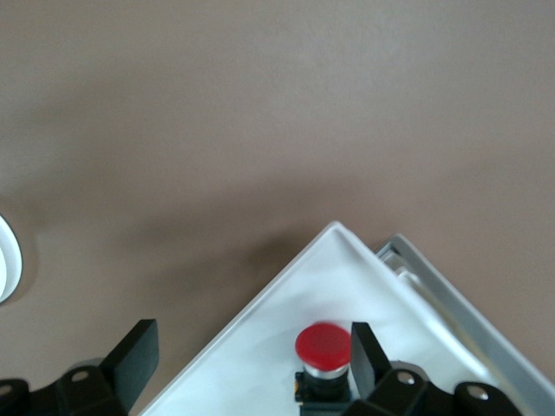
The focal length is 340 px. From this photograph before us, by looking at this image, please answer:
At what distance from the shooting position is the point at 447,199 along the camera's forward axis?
1.144 ft

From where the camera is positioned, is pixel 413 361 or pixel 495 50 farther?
pixel 495 50

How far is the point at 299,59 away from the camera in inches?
12.76

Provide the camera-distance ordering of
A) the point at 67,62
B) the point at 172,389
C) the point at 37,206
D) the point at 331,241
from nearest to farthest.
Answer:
the point at 331,241 → the point at 172,389 → the point at 67,62 → the point at 37,206

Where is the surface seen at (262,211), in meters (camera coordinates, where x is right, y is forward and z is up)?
(-0.019, 0.364, -0.003)

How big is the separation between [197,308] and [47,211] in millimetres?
204

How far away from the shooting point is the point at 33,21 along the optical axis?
330 millimetres

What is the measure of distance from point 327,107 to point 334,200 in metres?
0.095

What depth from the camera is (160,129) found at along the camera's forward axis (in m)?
0.349

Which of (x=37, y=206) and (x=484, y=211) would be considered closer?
(x=484, y=211)

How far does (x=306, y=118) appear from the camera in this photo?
0.337 metres

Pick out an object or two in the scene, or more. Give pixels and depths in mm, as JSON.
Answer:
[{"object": "button", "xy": [323, 358], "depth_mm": 229}, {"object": "drawer", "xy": [261, 347], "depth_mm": 264}]

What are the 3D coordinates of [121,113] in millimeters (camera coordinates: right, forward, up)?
(-164, 347, 99)

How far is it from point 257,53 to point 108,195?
221 mm

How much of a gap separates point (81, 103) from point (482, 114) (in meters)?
0.407

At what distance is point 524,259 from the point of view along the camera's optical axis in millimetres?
359

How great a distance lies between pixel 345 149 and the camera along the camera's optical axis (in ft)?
1.124

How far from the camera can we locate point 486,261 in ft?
1.188
